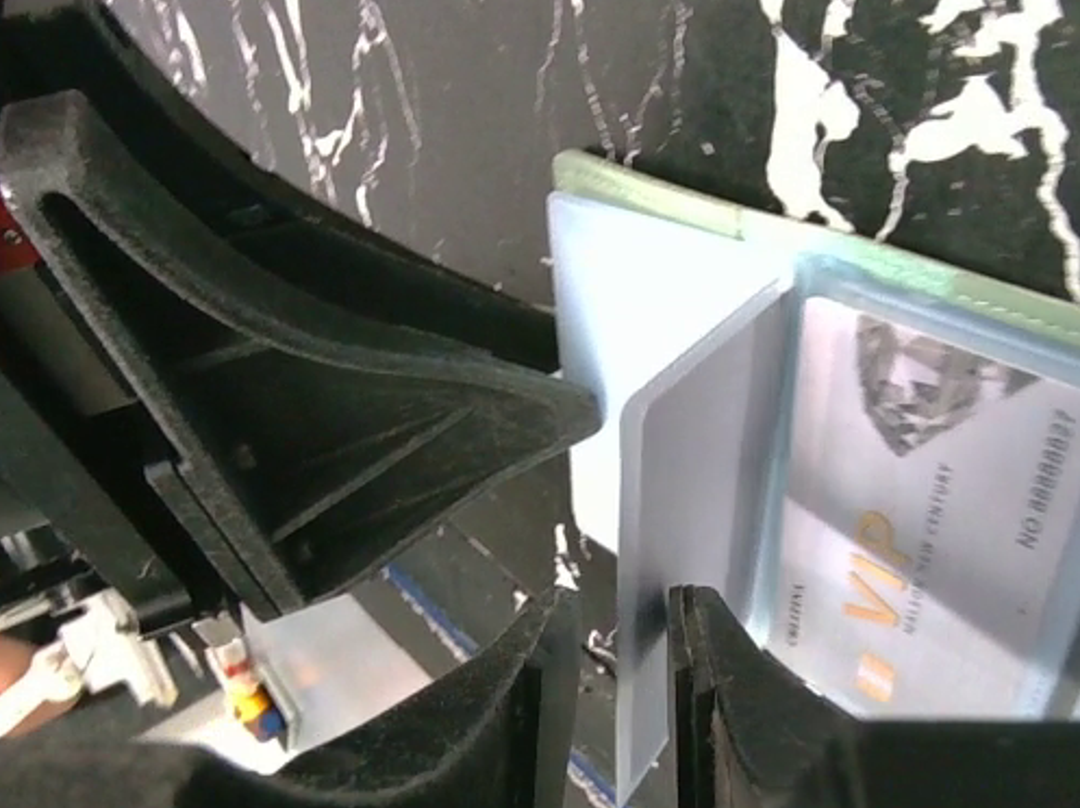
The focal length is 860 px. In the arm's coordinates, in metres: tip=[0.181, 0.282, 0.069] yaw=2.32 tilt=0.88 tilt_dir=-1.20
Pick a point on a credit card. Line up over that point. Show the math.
Credit card: pixel (955, 459)
Spot straight below the gripper: (687, 560)
Gap right in the picture ≈ 0.033 m
Gap up in the picture ≈ 0.027 m
Picture right, in the arm's axes = (cos(yaw), sin(yaw)) = (cos(2.32), sin(2.32)) = (-0.681, 0.732)
Picture up, in the arm's axes = (-sin(yaw), cos(yaw)) = (-0.732, -0.681)
Move = gap right × picture right + gap up × picture up = 0.033 × (-0.681, 0.732) + 0.027 × (-0.732, -0.681) = (-0.042, 0.006) m
New position = tip + move = (0.181, 0.282) + (-0.042, 0.006) = (0.139, 0.288) m
Length of the move = √((-0.042)² + 0.006²) = 0.042 m
Lined up already (within 0.02 m)? 0.042 ≥ 0.02, so no
